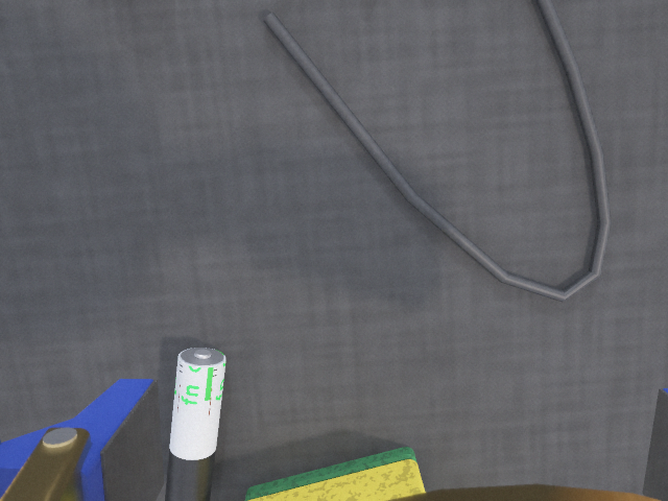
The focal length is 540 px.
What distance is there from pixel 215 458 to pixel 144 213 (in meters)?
0.084

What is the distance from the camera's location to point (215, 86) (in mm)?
155

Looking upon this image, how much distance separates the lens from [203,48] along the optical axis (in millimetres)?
153

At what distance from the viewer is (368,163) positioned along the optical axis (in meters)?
0.160

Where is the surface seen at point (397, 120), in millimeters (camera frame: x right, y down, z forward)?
(18, -38, 157)

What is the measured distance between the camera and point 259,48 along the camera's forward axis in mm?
153

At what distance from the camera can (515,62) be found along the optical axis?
0.154 metres

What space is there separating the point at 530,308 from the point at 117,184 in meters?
0.132

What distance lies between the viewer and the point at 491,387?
0.176m

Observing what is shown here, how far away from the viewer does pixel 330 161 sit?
0.160 metres

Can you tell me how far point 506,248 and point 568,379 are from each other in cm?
4.9

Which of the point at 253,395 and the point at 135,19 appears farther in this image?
the point at 253,395

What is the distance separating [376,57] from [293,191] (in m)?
0.045

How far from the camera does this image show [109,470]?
8.4 centimetres

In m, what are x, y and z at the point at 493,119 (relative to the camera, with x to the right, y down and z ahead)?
(0.046, -0.038, 0.158)

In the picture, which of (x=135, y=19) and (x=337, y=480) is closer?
(x=135, y=19)
